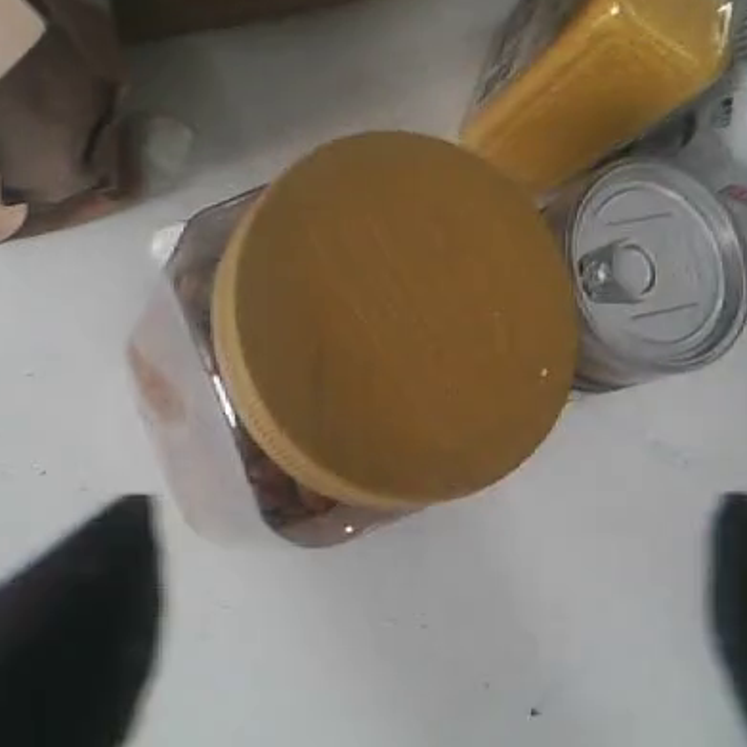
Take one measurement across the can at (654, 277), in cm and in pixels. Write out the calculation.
Actual size ≈ 7.3 cm
Edge pixels: (634, 162), (672, 372)
Size in the image = √((672 - 634)² + (372 - 162)²) = 213 px
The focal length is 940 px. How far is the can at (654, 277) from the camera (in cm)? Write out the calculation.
Depth = focal length · actual size / size in the image = 940 · 7.3 / 213 = 32.2 cm
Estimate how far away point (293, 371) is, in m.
0.215
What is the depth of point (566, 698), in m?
0.384
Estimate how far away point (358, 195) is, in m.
0.235
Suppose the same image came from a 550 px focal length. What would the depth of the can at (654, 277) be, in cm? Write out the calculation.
Depth = focal length · actual size / size in the image = 550 · 7.3 / 213 = 18.8 cm
